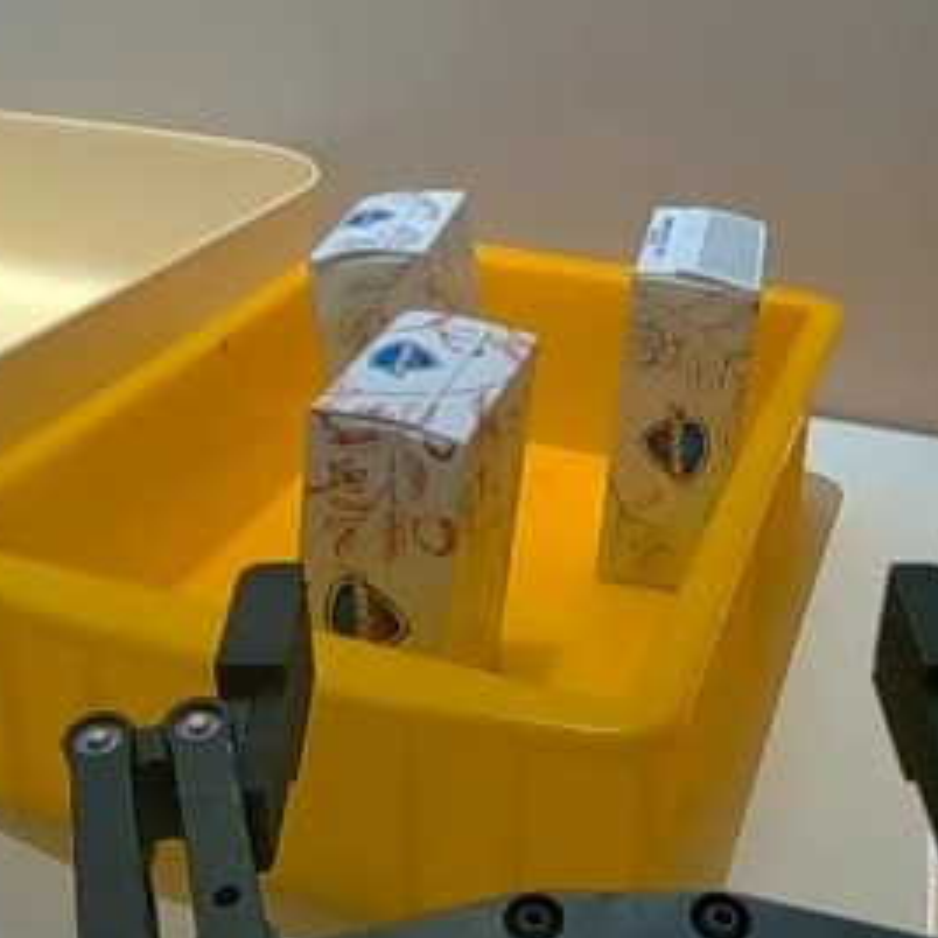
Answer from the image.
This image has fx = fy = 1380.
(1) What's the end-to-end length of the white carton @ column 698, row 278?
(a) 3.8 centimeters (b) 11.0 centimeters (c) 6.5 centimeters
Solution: b
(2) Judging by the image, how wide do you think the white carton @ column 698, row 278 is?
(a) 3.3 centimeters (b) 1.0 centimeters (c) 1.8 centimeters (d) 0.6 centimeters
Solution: a
